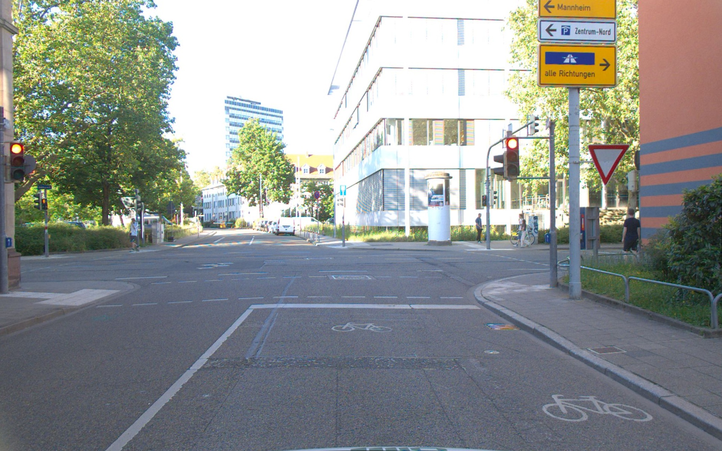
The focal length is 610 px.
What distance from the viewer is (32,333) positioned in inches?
373

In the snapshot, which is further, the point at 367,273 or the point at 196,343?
the point at 367,273

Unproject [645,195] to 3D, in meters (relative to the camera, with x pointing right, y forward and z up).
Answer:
(7.88, 17.19, 0.72)

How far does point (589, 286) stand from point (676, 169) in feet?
19.6

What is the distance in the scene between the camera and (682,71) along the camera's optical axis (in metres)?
15.5

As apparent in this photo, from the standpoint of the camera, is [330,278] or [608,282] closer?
[608,282]

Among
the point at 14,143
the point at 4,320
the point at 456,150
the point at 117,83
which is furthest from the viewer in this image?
the point at 456,150

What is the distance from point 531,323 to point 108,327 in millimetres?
6687

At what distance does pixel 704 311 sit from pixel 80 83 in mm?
29632

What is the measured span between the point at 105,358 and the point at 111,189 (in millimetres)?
44571

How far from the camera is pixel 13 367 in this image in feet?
23.4

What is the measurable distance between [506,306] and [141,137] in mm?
38258

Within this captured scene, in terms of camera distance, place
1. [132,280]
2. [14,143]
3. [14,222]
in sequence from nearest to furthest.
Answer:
[14,143], [14,222], [132,280]

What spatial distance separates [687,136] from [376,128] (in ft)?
120

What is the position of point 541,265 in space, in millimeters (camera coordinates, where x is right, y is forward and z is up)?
(5856, 20391, -1392)

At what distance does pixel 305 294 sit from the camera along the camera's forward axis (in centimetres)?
1291

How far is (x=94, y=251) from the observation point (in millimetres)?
34297

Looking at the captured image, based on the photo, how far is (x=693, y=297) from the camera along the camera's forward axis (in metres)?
8.98

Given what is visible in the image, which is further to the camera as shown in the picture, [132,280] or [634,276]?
[132,280]

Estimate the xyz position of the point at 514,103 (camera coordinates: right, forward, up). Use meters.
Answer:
(9.92, 40.63, 7.52)

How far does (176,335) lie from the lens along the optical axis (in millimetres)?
8610

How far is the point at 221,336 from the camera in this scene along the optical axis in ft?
27.2

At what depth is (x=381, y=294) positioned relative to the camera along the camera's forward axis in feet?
42.3
